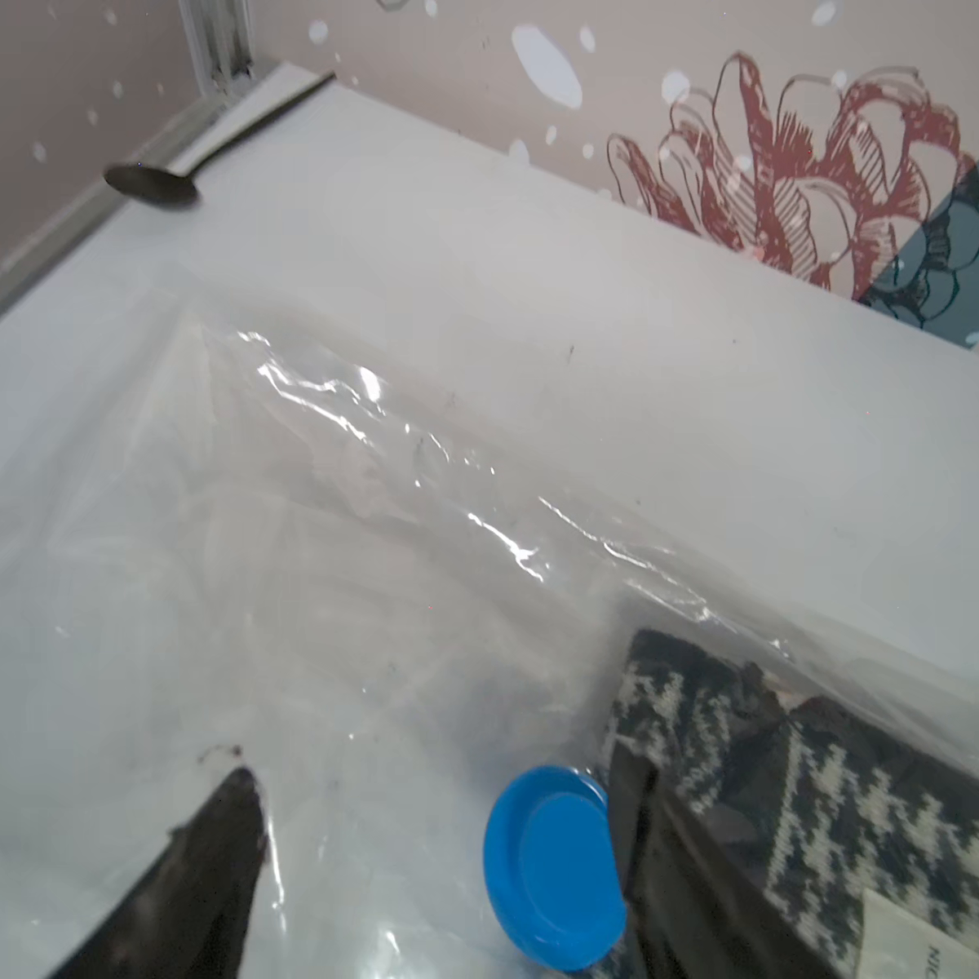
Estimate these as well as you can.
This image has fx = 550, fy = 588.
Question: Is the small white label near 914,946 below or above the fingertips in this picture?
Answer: Below.

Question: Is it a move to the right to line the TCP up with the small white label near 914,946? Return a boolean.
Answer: True

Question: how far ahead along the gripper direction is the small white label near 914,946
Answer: 35 millimetres.

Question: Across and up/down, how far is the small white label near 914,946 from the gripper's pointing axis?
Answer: Right by 161 millimetres, down by 127 millimetres.

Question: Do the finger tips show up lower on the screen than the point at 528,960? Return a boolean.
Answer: False.

